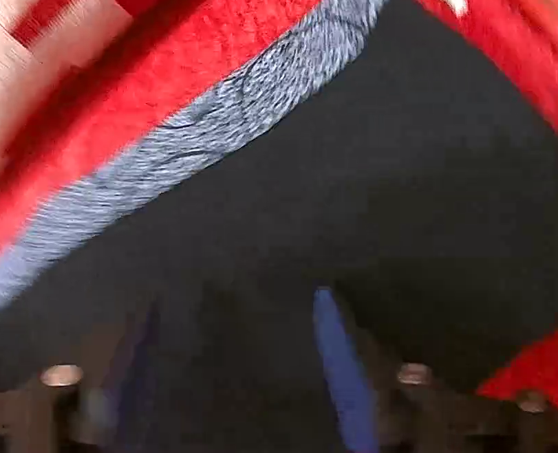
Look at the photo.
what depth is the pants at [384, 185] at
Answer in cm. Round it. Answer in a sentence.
The z-distance from the camera to the pants at [384, 185] is 14 centimeters.
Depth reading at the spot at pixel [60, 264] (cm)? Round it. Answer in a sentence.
Along the camera's viewing axis, the spot at pixel [60, 264] is 19 centimeters out.
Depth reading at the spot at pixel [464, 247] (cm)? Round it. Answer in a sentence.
Measured from the camera, the spot at pixel [464, 247] is 13 centimeters away.
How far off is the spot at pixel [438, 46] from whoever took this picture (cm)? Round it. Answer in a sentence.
The spot at pixel [438, 46] sits 15 centimeters from the camera.
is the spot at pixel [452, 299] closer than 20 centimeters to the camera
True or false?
True
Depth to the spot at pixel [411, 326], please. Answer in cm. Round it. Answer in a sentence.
The camera sees the spot at pixel [411, 326] at a depth of 13 centimeters.
